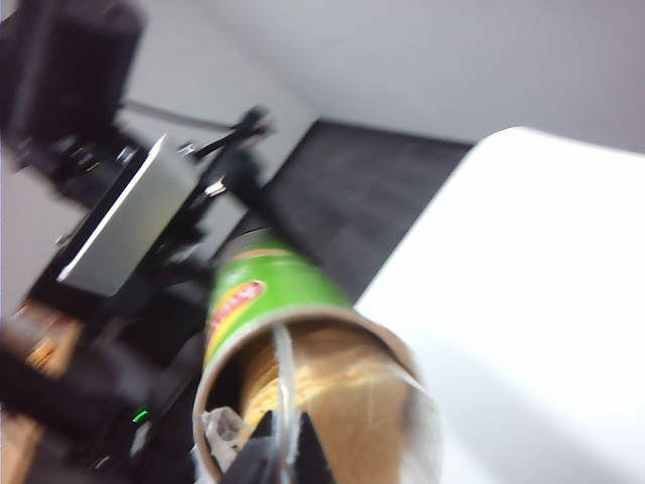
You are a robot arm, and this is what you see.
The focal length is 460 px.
The range from the camera to the point at <312, 81> is 230.1 cm.
The range from the camera to the point at <266, 225> is 28.2 cm.
The range from the camera to the point at <469, 228> is 58.0 cm.
